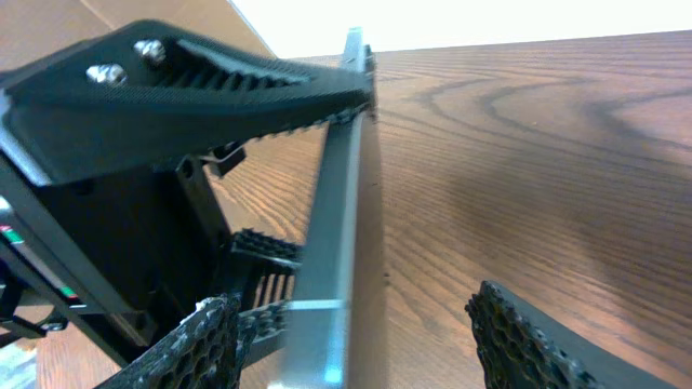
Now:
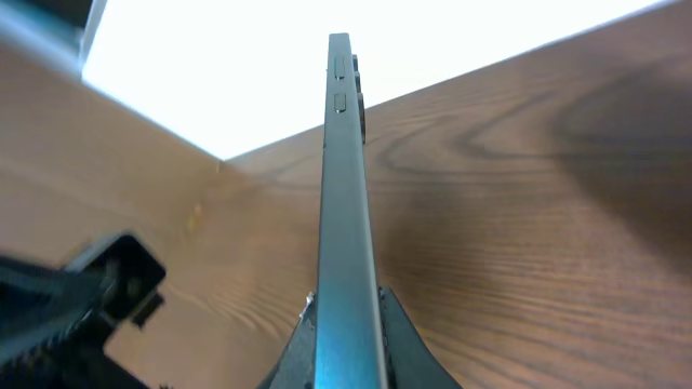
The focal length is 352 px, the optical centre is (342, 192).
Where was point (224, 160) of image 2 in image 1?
[280, 58]
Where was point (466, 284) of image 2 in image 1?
[562, 264]
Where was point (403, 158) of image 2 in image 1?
[511, 109]
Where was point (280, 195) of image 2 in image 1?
hidden
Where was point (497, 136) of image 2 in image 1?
[650, 116]
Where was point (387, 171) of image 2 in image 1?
[486, 118]
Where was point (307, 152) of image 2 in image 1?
[386, 74]
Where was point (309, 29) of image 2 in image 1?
out of view
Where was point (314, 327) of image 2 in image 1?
on the gripper
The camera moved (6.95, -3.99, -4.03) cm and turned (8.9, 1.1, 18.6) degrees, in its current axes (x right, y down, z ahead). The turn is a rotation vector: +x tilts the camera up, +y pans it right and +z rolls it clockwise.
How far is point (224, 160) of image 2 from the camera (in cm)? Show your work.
Same point in image 1: (280, 58)
Lens distortion: small
Without the rotation = (280, 58) rotated by (-8.9, -1.1, -18.6) degrees = (246, 143)
Parallax in x = 246 - 224 = 22 px
Pixels from centre = 246 - 342 = -96 px
Depth = (focal length × move right - pixels from centre × move ahead) / parallax = (352 × 6.95 - (-96) × (-4.03)) / 22 = (2446.4 - 386.88) / 22 = 2059.52 / 22 = 93.6 cm
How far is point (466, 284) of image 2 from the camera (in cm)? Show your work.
Same point in image 1: (562, 264)
Lens distortion: small
Without the rotation = (562, 264) rotated by (-8.9, -1.1, -18.6) degrees = (579, 245)
Parallax in x = 579 - 466 = 113 px
Pixels from centre = 579 - 342 = 237 px
Depth = (focal length × move right - pixels from centre × move ahead) / parallax = (352 × 6.95 - 237 × (-4.03)) / 113 = (2446.4 - (-955.11)) / 113 = 3401.51 / 113 = 30.1 cm
